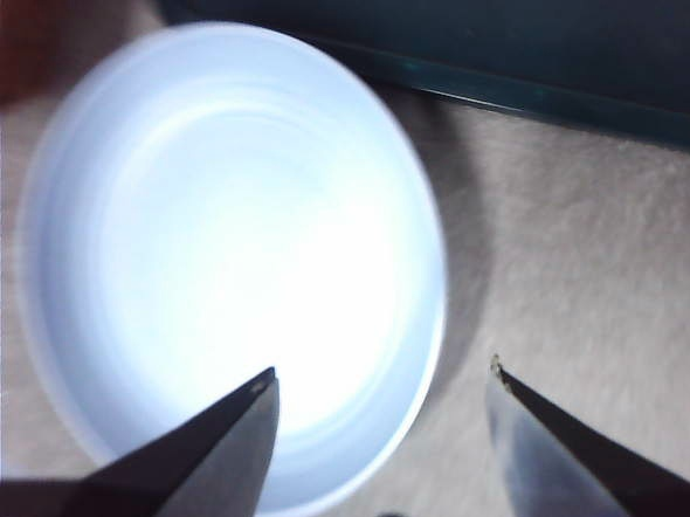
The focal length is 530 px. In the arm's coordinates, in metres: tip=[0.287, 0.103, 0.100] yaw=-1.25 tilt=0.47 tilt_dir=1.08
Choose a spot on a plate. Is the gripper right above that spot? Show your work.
Plate: pixel (142, 176)
Where the gripper would land: (458, 348)
Error right in the picture: about -0.153 m
Error up in the picture: about 0.072 m
Picture right, in the arm's axes = (cos(yaw), sin(yaw)) = (cos(-1.25), sin(-1.25)) = (0.315, -0.949)
Picture up, in the arm's axes = (-sin(yaw), cos(yaw)) = (0.949, 0.315)
Move = error right * picture right + error up * picture up = -0.153 * (0.315, -0.949) + 0.072 * (0.949, 0.315) = (0.020, 0.168) m
Target = tip + move = (0.287, 0.103) + (0.020, 0.168) = (0.307, 0.271) m
Distance to move = sqrt(0.020^2 + 0.168^2) = 0.169 m
Lined up (within 0.02 m)? 0.169 >= 0.02, so no
